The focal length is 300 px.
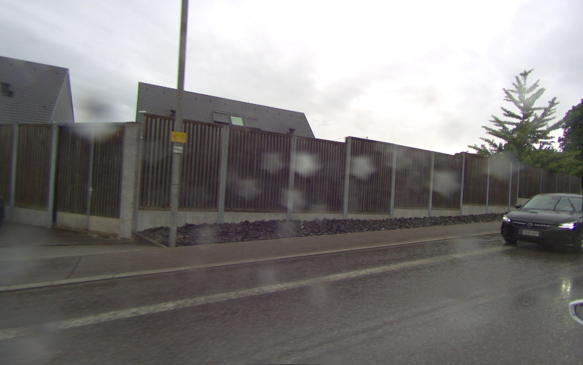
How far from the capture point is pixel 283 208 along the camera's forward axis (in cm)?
993

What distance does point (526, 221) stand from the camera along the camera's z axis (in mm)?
8448

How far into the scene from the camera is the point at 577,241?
25.0 feet

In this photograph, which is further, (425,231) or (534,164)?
(534,164)

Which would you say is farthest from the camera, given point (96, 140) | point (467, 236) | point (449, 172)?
point (449, 172)

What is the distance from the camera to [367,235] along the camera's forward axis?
840 centimetres

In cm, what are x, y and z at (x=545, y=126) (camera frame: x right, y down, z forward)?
(1829, -404, 2174)

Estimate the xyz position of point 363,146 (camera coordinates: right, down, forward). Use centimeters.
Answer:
(267, -139, 1138)

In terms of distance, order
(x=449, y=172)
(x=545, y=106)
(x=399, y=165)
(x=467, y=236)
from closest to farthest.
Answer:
(x=467, y=236)
(x=399, y=165)
(x=449, y=172)
(x=545, y=106)

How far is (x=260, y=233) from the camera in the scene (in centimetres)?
798

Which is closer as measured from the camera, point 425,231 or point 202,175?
point 202,175

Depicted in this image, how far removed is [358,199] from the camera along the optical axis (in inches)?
447

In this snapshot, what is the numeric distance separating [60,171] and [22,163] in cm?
153

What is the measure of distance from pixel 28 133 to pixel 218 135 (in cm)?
582

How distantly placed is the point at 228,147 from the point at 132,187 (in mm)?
2793

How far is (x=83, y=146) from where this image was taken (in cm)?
855

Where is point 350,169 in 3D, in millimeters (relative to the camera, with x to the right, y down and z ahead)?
(2146, -549, 11237)

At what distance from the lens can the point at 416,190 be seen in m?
13.0

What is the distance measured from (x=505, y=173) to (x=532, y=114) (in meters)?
7.34

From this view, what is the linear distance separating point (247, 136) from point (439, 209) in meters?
9.67

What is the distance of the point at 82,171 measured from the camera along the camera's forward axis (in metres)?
8.54

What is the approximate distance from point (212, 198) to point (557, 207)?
31.0 feet

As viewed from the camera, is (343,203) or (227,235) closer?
(227,235)
